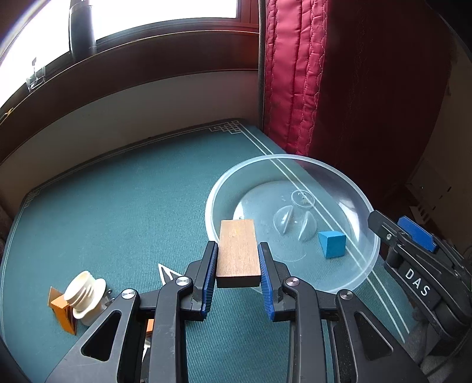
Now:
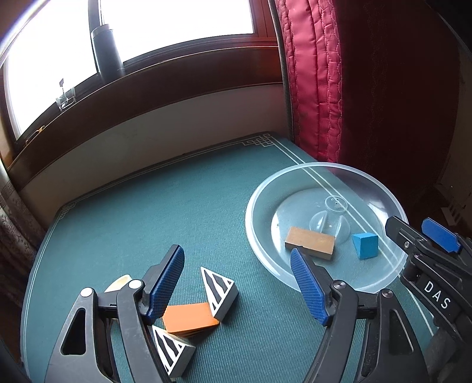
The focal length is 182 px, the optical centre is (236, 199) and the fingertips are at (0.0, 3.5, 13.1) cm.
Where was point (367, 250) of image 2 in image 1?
[334, 250]
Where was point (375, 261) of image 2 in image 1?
[342, 261]
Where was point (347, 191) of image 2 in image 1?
[315, 186]
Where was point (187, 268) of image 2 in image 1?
[146, 263]
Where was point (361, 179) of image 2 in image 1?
[331, 175]
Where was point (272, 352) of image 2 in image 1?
[236, 352]
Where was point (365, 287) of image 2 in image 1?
[329, 287]
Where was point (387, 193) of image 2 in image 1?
[357, 191]
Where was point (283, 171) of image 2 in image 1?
[249, 161]
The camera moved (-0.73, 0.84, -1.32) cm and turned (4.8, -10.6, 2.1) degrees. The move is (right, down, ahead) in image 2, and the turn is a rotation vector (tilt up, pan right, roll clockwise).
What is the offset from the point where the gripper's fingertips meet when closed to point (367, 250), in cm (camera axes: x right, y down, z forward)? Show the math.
Match in image 1: (334, 250)
Lens distortion: too large to triangulate
Depth ≈ 17.5 cm
Right of the camera ≈ 16.2 cm
Down from the camera ≈ 6.4 cm
From the fingertips = (right, down, depth) - fingertips = (16.2, 6.4, 17.5) - (0.0, 3.5, 13.1) = (16.2, 2.9, 4.4) cm
If I closed now, would that point be between the fingertips? no
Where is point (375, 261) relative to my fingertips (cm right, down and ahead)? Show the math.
Match in image 1: (342, 261)
Lens distortion: too large to triangulate
Depth ≈ 16.9 cm
Right of the camera ≈ 17.6 cm
Down from the camera ≈ 7.8 cm
From the fingertips = (right, down, depth) - fingertips = (17.6, 7.8, 16.9) - (0.0, 3.5, 13.1) = (17.6, 4.3, 3.8) cm
If I closed now, would that point be between the fingertips? no
